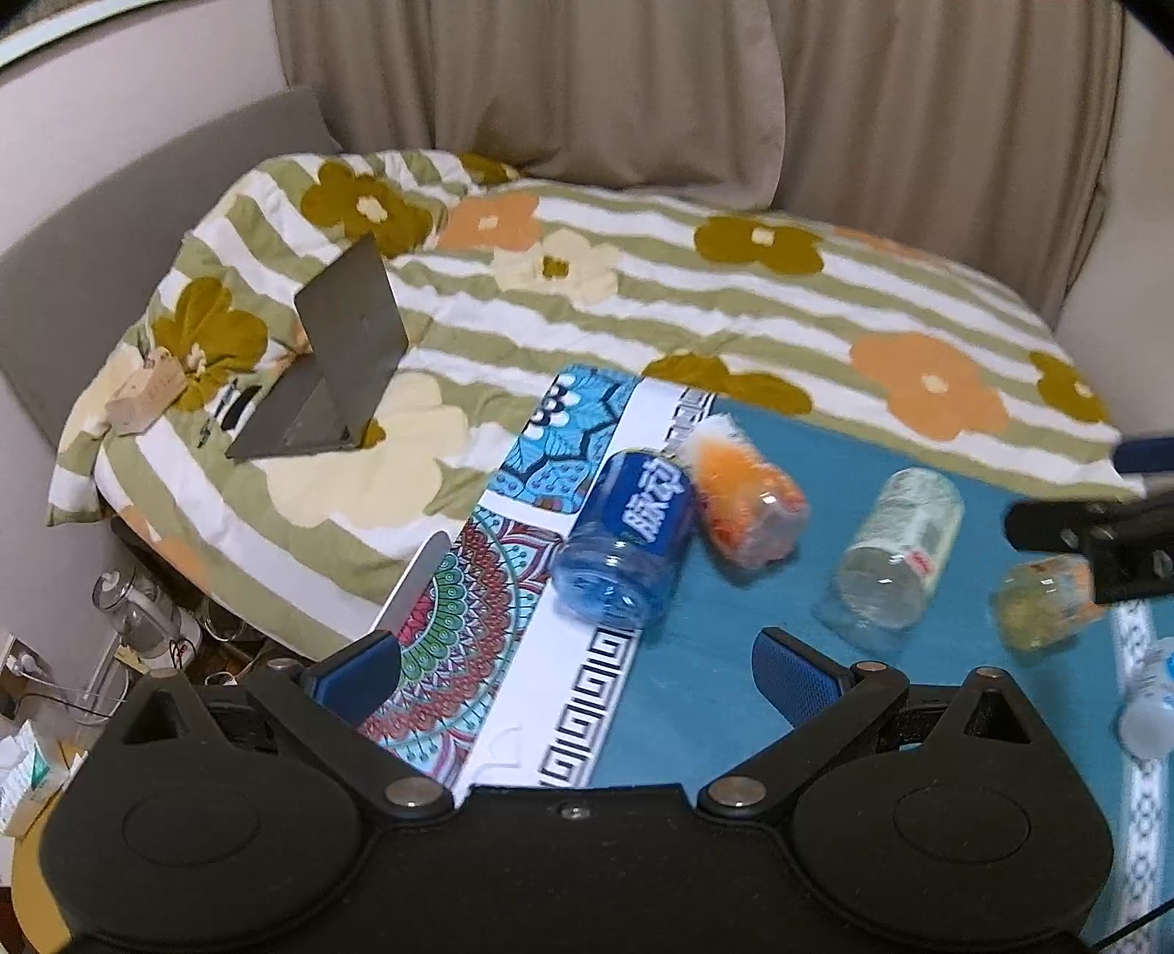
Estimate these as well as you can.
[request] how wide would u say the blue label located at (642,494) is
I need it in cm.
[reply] roughly 5.8cm
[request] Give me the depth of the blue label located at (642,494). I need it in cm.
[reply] roughly 29.3cm
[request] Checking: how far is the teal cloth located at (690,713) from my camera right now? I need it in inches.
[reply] roughly 10.9in
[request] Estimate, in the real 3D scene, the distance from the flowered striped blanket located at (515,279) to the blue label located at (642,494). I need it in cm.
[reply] roughly 75.9cm
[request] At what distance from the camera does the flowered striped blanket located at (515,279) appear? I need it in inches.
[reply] roughly 36.2in
